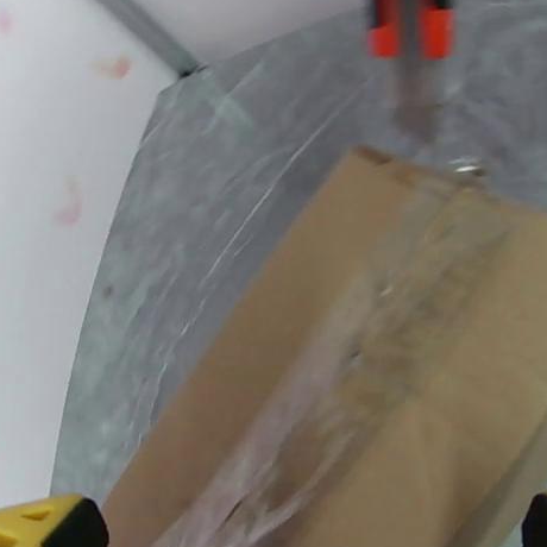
<question>To get the carton at pixel (389,384) more centred, should the arm rotate the camera a bit left?</question>
<answer>no</answer>
<question>If arms enter from the left and right edges of the photo and the nearer arm always does the grasp, should the left arm take the orange cutter at pixel (407,21)?</question>
<answer>no</answer>
<question>If the orange cutter at pixel (407,21) had to be moved to sit on the centre marker, should it go left or right?</question>
<answer>left</answer>
<question>If this photo were mirrored left to right, would the part of the carton at pixel (389,384) end up on the right half?</question>
<answer>no</answer>
